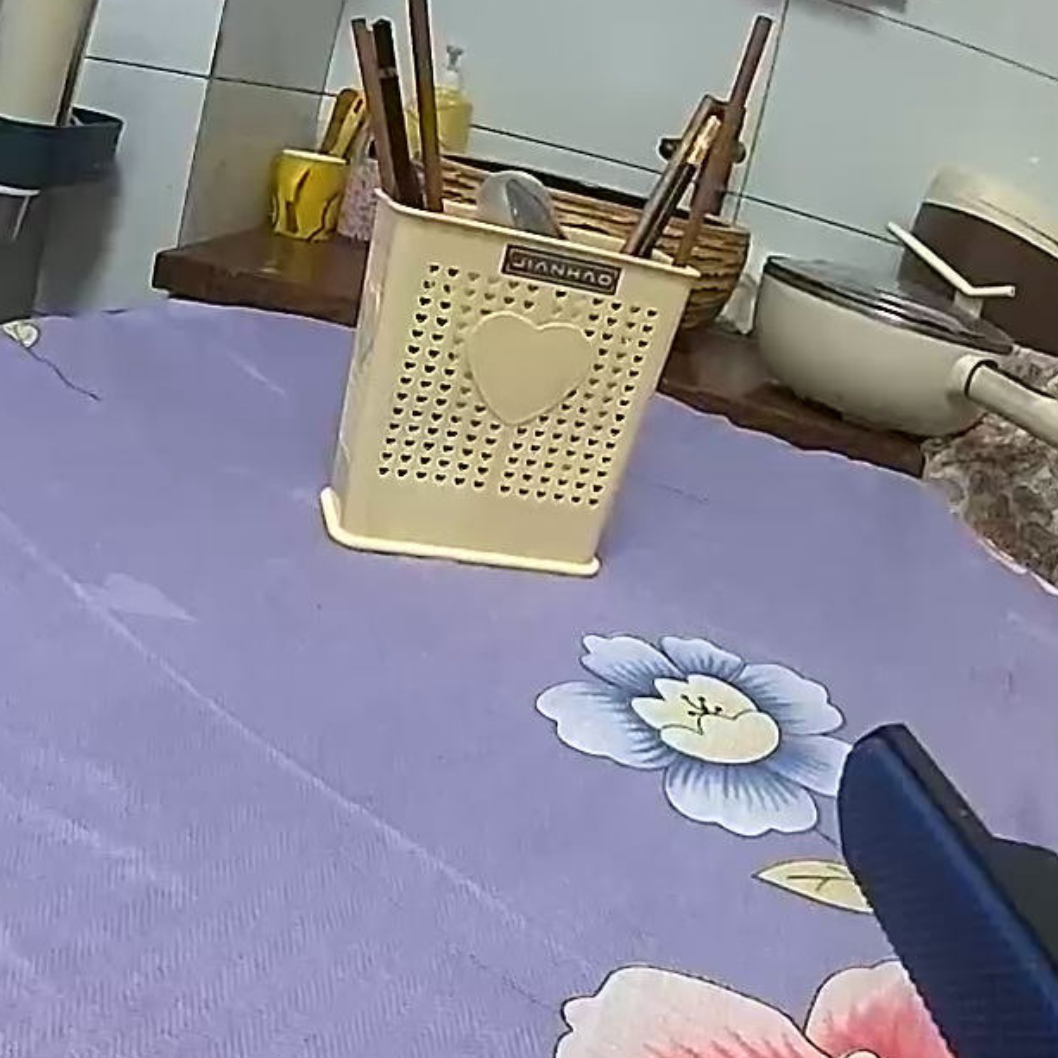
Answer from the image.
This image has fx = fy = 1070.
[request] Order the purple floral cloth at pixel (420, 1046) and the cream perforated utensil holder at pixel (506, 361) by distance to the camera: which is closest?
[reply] the purple floral cloth
